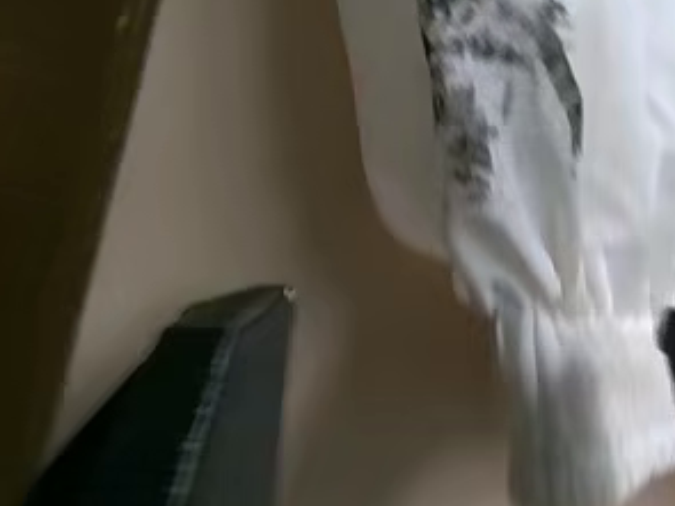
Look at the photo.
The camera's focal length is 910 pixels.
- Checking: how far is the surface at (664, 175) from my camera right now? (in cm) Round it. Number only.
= 11
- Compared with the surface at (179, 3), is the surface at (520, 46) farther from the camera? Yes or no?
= no
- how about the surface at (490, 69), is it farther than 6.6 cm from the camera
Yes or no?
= yes
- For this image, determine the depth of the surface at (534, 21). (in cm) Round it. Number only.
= 9
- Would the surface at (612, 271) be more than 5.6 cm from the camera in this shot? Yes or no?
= yes
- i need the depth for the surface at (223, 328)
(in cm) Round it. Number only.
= 8
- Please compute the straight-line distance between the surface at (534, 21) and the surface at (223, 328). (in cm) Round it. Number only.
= 4
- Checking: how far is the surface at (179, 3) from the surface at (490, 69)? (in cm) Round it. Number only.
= 4
